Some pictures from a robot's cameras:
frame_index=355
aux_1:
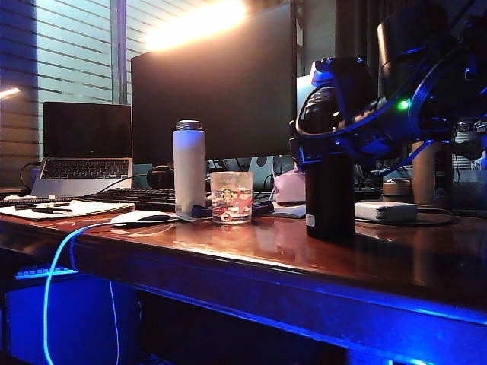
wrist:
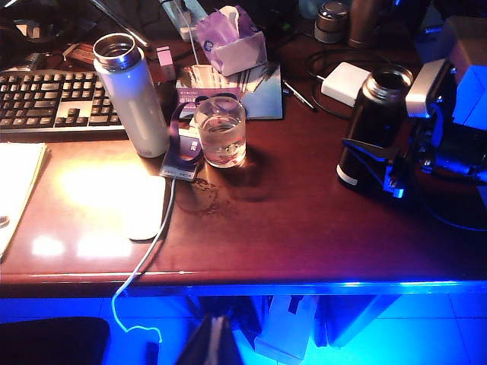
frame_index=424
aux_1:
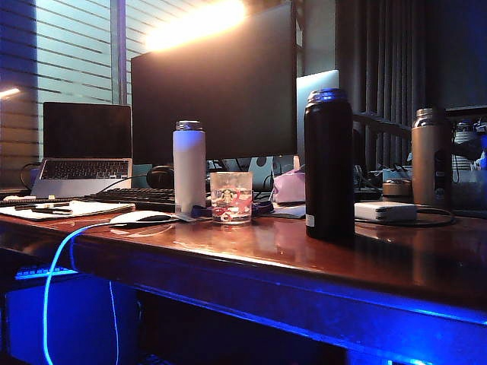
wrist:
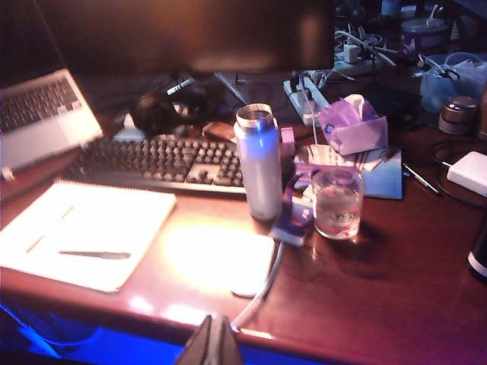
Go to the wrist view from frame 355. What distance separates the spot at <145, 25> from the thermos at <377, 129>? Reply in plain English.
Roughly 25.3 inches.
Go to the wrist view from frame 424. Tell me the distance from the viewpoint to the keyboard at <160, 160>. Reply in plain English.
About 29.7 inches.
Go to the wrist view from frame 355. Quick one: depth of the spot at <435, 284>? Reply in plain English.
18.7 inches, roughly.
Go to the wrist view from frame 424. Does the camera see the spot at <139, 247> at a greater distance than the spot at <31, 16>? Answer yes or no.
No
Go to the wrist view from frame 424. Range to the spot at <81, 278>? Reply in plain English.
Somewhere near 21.9 inches.
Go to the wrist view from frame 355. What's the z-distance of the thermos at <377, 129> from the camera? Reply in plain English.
17.1 inches or so.
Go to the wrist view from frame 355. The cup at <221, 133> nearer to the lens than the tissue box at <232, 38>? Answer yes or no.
Yes
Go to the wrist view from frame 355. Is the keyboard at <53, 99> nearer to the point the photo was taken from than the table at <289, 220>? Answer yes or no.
No
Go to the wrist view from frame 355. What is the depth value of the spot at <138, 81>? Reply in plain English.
The camera is 18.6 inches from the spot at <138, 81>.
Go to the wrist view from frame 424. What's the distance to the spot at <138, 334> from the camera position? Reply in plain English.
Close to 20.5 inches.
